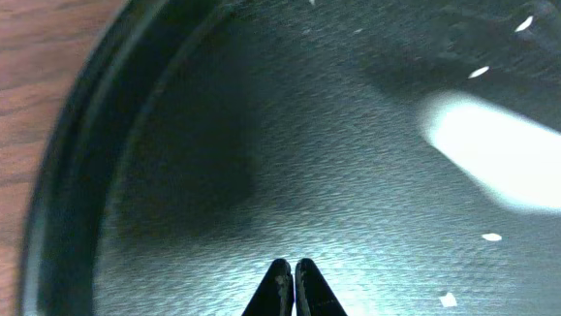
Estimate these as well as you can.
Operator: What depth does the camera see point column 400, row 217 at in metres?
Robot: Approx. 0.136 m.
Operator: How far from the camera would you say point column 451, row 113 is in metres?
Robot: Approx. 0.138 m.
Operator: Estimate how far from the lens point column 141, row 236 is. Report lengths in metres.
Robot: Approx. 0.123 m.
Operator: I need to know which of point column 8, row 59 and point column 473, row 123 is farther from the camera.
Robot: Point column 473, row 123.
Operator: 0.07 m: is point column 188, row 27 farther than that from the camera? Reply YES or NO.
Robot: YES.
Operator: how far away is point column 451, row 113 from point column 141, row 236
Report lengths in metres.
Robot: Approx. 0.140 m.
